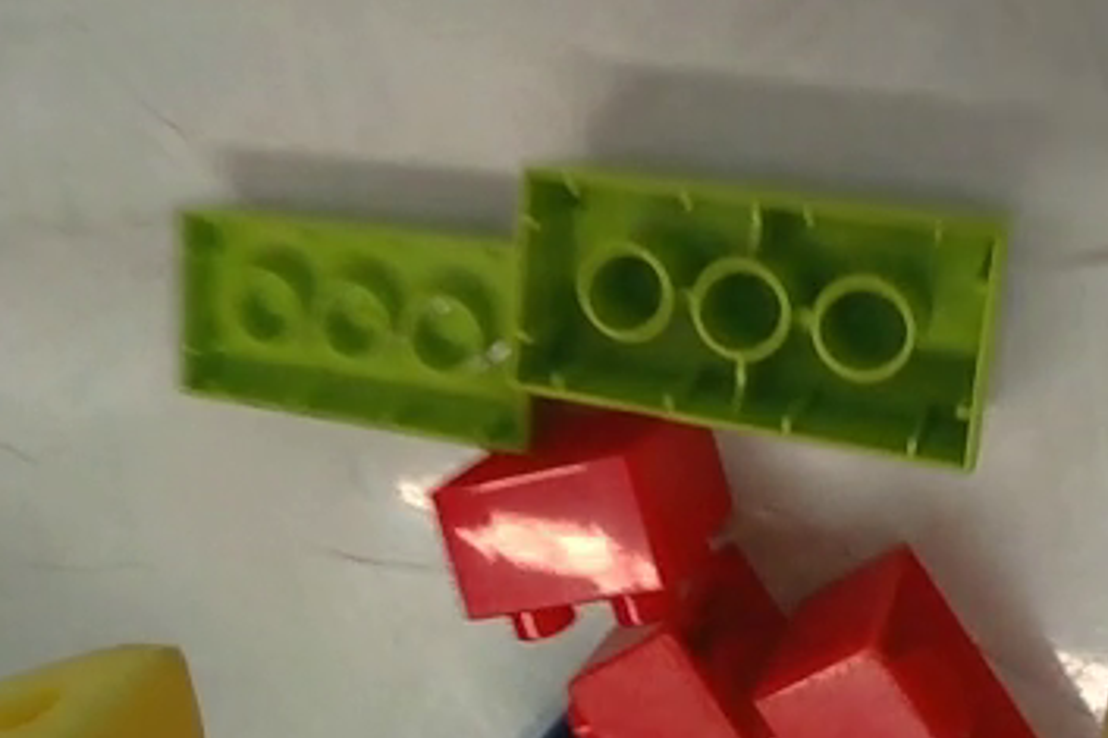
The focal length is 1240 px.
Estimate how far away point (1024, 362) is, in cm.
17.0
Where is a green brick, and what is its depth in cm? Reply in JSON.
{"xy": [723, 306], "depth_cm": 16.4}
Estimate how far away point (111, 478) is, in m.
0.23
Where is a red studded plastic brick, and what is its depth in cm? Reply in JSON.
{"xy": [883, 705], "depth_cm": 15.2}
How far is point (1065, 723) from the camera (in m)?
0.17
